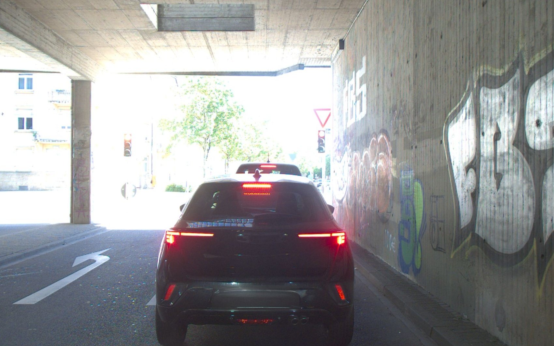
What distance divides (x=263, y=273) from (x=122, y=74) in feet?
48.1

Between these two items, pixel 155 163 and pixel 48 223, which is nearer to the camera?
pixel 48 223

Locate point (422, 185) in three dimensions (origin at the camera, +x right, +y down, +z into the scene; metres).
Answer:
(1.99, 0.16, 7.17)

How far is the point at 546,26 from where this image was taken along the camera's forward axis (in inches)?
161

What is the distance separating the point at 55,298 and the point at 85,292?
41cm

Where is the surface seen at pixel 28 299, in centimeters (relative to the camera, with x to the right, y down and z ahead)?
(-304, 148, 644)

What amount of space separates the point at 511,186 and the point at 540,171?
481 millimetres

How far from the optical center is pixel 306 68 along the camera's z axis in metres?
16.8

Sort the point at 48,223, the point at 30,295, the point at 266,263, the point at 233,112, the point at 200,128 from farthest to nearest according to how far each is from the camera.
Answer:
the point at 233,112 > the point at 200,128 > the point at 48,223 > the point at 30,295 > the point at 266,263

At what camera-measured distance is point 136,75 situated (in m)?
17.5

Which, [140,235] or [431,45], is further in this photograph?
[140,235]

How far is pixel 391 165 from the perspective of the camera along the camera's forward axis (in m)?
8.87

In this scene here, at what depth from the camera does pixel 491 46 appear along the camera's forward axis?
16.5ft

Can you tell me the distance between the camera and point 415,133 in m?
7.46

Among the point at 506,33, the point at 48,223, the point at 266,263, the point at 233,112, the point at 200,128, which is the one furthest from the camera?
the point at 233,112

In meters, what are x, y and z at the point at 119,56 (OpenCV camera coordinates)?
(-4.50, -3.18, 15.08)

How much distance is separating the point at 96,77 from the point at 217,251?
42.5ft

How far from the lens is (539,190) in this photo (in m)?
4.18

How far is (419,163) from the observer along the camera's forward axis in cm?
727

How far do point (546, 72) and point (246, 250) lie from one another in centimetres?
275

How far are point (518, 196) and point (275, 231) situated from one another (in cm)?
212

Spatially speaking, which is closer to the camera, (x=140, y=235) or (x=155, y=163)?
(x=140, y=235)

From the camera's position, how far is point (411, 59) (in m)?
7.70
